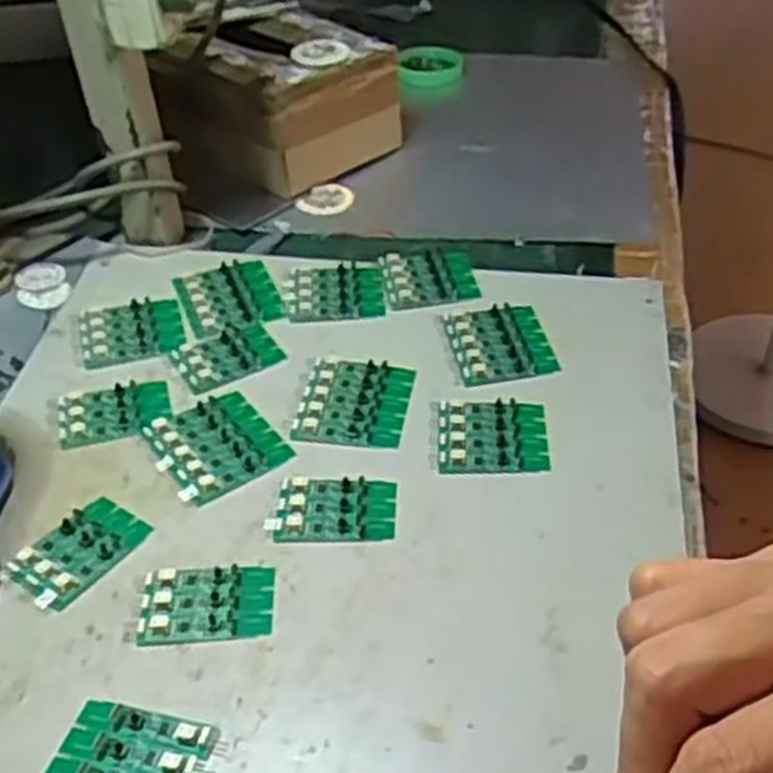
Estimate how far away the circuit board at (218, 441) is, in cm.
54.2
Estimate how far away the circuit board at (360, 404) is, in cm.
57.0
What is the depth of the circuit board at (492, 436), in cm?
55.1
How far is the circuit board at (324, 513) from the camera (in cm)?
51.1
